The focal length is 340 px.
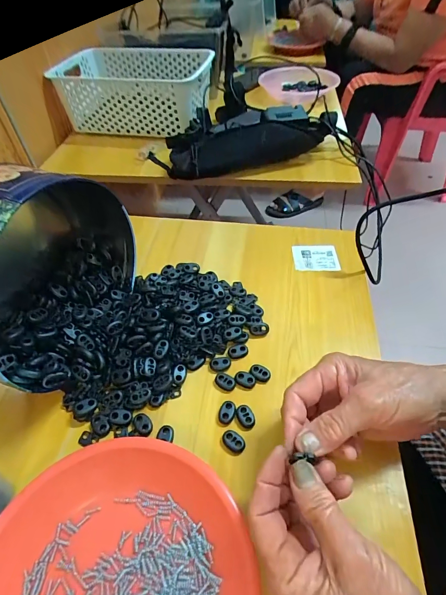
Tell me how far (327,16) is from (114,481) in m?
1.509

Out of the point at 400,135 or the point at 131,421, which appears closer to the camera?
the point at 131,421

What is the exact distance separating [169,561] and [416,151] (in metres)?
1.803

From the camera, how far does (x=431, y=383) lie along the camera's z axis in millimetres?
245

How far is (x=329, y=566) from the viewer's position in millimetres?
194

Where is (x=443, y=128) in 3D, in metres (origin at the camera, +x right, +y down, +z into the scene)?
(0.874, -0.669, 1.334)

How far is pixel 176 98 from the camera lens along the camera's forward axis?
2.085ft

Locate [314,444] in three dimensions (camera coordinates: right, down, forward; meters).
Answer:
(0.065, 0.104, 0.238)

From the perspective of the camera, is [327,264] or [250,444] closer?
[250,444]

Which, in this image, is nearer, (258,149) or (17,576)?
(17,576)

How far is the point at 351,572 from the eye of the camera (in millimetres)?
186

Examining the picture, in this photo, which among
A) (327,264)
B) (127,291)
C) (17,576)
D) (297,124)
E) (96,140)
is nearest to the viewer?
(17,576)

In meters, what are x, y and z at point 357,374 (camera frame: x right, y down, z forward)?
(0.102, 0.059, 0.256)

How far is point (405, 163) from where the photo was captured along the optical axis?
5.106ft

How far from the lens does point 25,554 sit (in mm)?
248

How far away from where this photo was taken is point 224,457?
0.295m

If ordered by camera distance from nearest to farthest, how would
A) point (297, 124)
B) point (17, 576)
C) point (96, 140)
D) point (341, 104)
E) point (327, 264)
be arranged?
point (17, 576) → point (327, 264) → point (297, 124) → point (96, 140) → point (341, 104)

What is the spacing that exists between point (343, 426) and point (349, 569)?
79mm

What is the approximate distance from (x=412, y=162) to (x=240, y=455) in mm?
1746

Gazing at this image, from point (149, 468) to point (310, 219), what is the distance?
4.082 ft

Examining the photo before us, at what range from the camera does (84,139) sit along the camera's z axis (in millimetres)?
740

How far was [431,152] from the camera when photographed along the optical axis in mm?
1499

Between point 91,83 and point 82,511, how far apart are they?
717 mm
